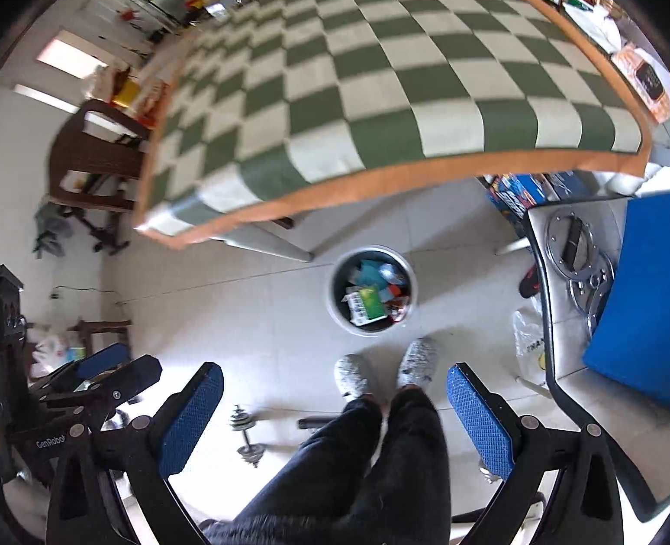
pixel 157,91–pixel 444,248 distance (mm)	2291
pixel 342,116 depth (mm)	275
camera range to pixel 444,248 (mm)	905
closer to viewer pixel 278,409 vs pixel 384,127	pixel 384,127
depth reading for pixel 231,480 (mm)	1084
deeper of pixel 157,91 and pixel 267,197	pixel 157,91
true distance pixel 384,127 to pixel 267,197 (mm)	180
